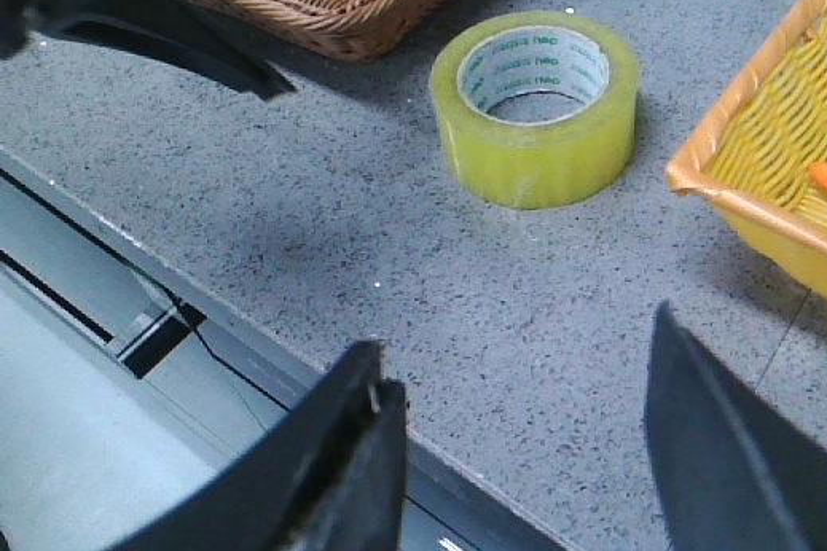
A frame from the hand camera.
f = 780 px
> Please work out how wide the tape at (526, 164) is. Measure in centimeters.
10.3
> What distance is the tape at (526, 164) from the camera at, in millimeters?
393
